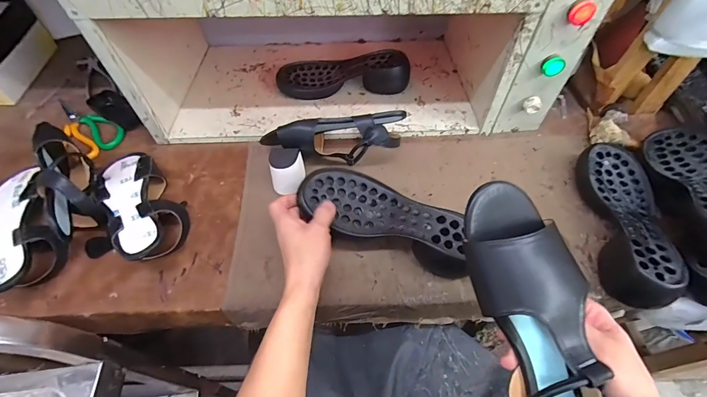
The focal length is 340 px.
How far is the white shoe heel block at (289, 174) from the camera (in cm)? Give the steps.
Edge pixels: (287, 148), (287, 195)
Real size ≈ 7.3 cm
Apparent size = 195 − 148 = 47 px
Distance from the camera = focal length × real size / apparent size = 340 × 7.3 / 47 = 52.8 cm
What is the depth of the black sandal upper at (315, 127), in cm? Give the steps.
Edge pixels: (269, 132), (404, 118)
Real size ≈ 21.6 cm
Apparent size = √((404 − 269)² + (132 − 118)²) = 136 px
Distance from the camera = focal length × real size / apparent size = 340 × 21.6 / 136 = 54.0 cm
